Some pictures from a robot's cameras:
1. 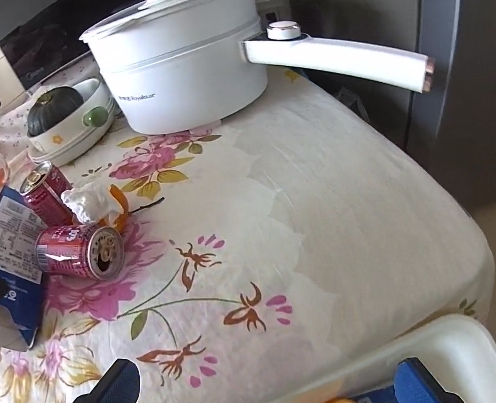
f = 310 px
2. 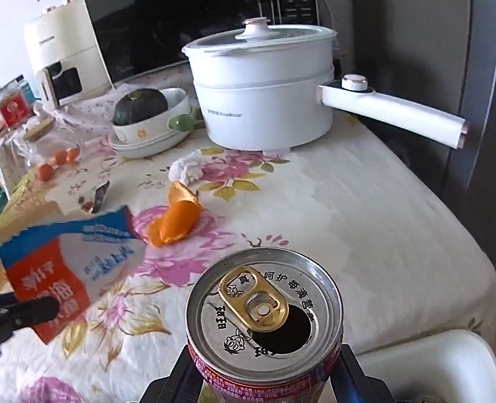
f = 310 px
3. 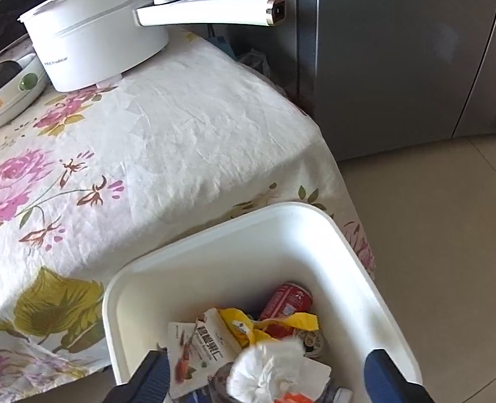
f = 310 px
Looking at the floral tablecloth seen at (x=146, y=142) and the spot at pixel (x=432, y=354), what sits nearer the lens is the floral tablecloth seen at (x=146, y=142).
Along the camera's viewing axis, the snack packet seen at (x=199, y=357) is 28.9 centimeters out.
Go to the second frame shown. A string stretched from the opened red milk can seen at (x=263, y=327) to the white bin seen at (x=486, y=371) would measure 30.2 centimeters.
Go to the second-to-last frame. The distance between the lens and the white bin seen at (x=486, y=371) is 21.0 centimeters.
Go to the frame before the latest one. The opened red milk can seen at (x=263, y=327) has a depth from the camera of 8.4 centimeters.
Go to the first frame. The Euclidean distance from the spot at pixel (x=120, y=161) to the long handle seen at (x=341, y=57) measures 29.9 centimeters.
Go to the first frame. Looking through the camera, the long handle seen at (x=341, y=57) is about 27.7 centimeters away.
